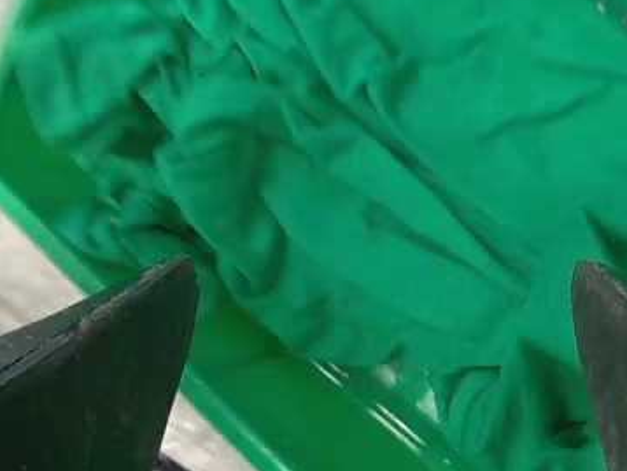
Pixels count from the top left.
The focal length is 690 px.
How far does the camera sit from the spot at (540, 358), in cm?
Roughly 21.5 centimeters from the viewpoint.

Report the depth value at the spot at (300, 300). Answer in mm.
It's 284 millimeters away.

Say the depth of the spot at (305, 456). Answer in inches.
I'd estimate 10.0 inches.

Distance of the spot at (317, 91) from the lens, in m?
The spot at (317, 91) sits about 0.264 meters away.

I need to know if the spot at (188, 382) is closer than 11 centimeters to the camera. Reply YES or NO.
NO

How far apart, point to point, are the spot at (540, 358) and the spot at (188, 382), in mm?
Just about 131 millimeters.

